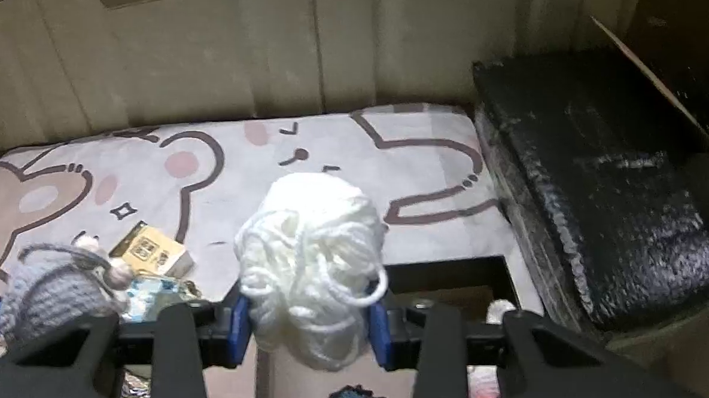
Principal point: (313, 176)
(1) Compute the position of the white yarn ball relative to the camera in inches. Axis convention: x right, y down, z forward.
Solution: [0.0, 0.9, 4.8]
(2) Camera-frame coordinates of the toy (x right, y down, z forward), in inches?
Solution: [-4.1, 1.9, 6.1]
